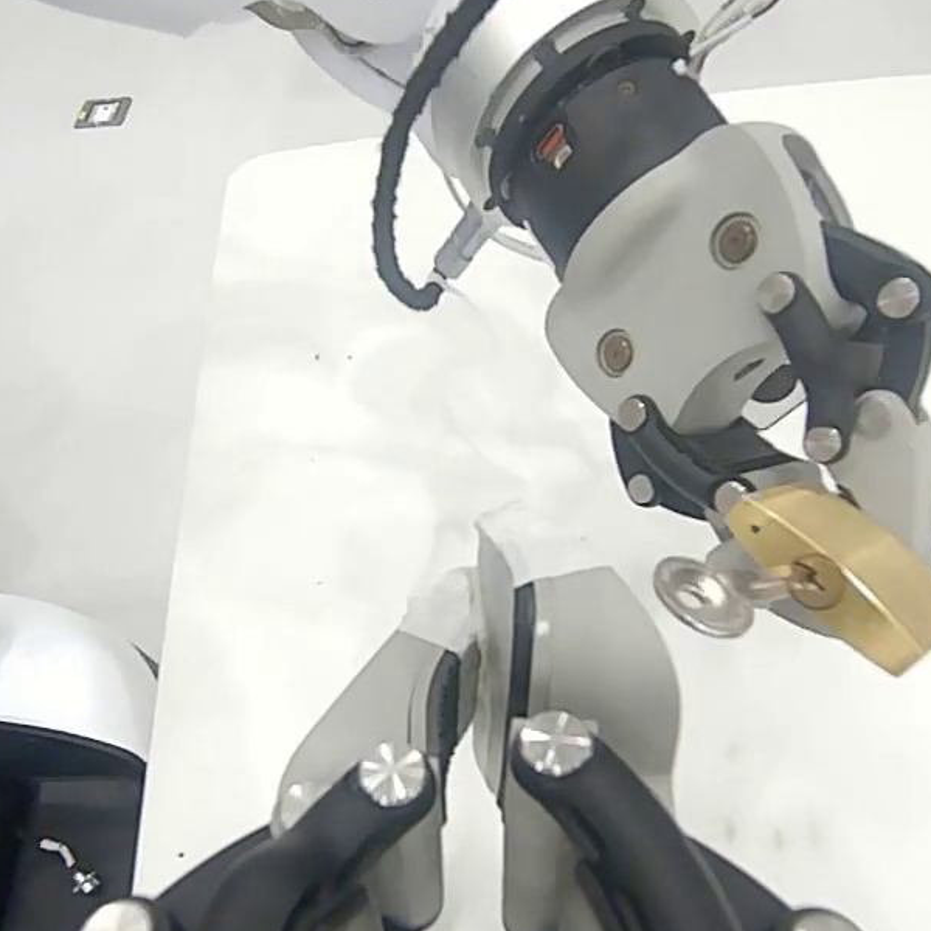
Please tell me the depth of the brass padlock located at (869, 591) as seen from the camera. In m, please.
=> The estimated depth of the brass padlock located at (869, 591) from the camera is 0.139 m.
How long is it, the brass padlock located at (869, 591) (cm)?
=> From one end to the other, the brass padlock located at (869, 591) is roughly 4.3 cm.
